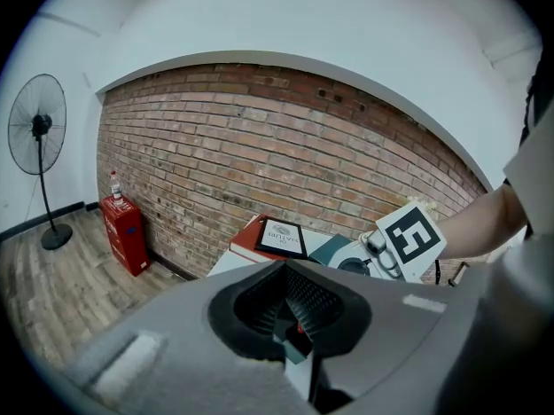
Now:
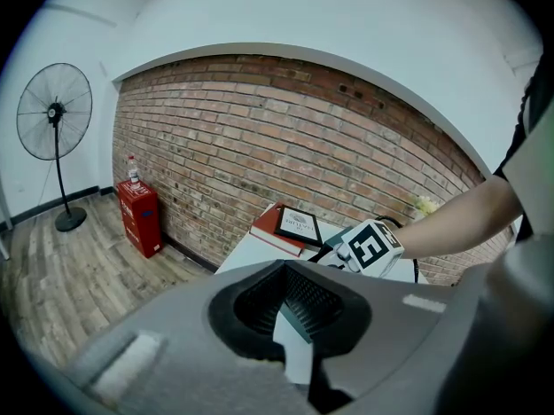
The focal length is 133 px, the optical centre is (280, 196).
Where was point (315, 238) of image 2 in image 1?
[299, 251]
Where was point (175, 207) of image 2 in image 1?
[159, 223]
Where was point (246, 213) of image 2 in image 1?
[230, 226]
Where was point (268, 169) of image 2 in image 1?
[249, 180]
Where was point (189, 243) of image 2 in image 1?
[175, 259]
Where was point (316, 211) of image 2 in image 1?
[301, 220]
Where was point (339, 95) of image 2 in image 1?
[318, 100]
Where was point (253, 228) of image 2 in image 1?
[232, 244]
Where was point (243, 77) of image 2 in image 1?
[221, 87]
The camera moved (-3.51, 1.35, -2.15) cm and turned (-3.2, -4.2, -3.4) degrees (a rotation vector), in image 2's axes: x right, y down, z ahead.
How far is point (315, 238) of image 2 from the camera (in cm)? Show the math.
Match in image 1: (299, 251)
Lens distortion: small
Without the rotation = (299, 251) rotated by (3.2, 4.2, 3.4) degrees = (305, 244)
Disparity in x = 305 − 315 = -10 px
Pixels from centre = 305 − 280 = 25 px
Depth = (focal length × move right − pixels from centre × move ahead) ÷ disparity = (133 × (-3.51) − 25 × (-2.15)) ÷ (-10) = (-466.83 − (-53.75)) ÷ (-10) = -413.08 ÷ (-10) = 41.3 cm
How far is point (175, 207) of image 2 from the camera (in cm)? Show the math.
Match in image 1: (159, 223)
Lens distortion: too large to triangulate
Depth ≈ 86.1 cm
